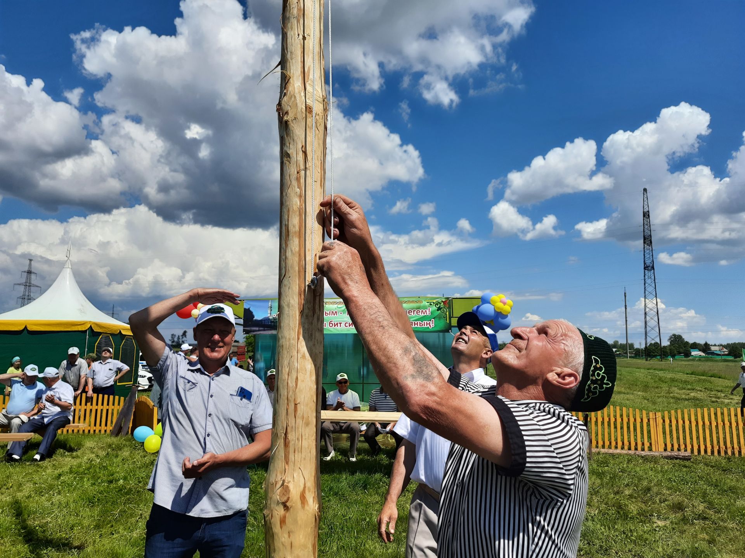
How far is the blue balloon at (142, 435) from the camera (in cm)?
825.0
